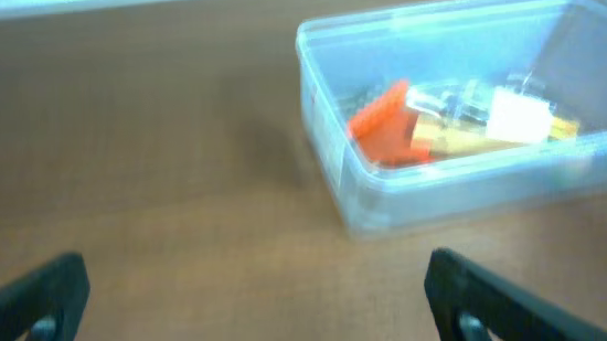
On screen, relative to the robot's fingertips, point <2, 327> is lower.
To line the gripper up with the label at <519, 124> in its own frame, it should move 23.9 cm right and 5.6 cm down.
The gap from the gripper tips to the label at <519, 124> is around 33.7 cm.
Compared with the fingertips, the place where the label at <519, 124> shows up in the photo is higher.
